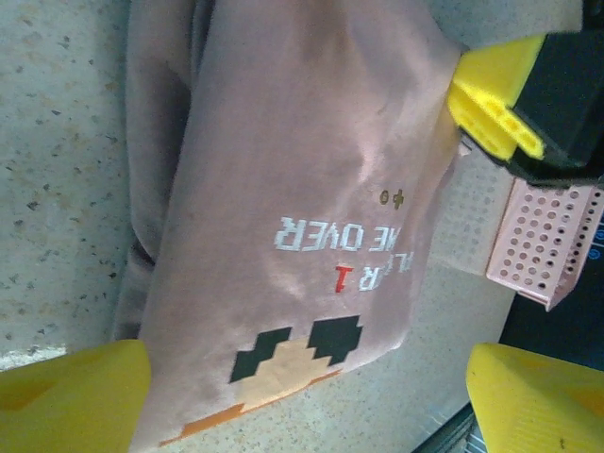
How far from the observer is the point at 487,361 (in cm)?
8.4

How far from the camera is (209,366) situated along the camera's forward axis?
0.433 ft

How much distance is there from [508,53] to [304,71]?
113 mm

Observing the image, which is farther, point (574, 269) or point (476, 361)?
point (574, 269)

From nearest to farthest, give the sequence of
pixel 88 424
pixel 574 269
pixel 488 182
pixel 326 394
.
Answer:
pixel 88 424, pixel 326 394, pixel 488 182, pixel 574 269

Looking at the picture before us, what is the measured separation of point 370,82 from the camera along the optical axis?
14.4cm

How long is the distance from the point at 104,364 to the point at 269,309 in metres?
0.074

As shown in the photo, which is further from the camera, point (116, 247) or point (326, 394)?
point (326, 394)

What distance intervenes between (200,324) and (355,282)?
83 millimetres

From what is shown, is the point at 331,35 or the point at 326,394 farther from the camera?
the point at 326,394

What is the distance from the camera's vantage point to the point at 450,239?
1.244ft

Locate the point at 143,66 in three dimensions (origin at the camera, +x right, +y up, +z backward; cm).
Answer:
(-5.1, 5.1, -11.7)

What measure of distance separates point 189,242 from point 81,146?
0.050 metres

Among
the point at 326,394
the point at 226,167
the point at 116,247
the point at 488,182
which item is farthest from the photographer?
the point at 488,182

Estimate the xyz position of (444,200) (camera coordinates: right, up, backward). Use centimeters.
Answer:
(13.2, 2.4, -34.0)

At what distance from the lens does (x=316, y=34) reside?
0.402ft

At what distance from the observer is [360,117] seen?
147mm

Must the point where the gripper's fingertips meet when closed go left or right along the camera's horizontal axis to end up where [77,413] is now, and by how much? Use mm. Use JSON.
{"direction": "left", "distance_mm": 42}

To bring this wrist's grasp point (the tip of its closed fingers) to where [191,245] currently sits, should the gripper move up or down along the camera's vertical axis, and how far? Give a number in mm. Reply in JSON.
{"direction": "up", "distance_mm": 28}

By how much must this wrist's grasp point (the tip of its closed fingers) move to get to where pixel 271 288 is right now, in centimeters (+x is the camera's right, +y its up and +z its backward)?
(-1.3, 1.0, -4.9)

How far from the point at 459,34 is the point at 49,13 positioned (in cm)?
27.0

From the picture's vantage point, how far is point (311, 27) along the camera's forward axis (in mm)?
120

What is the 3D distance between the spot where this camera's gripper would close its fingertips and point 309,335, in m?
0.076

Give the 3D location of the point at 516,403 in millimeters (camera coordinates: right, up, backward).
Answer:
(43, -36, -73)

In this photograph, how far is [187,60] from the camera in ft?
0.393

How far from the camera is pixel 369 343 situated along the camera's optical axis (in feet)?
0.692

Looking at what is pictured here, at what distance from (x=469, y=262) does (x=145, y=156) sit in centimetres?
41.5
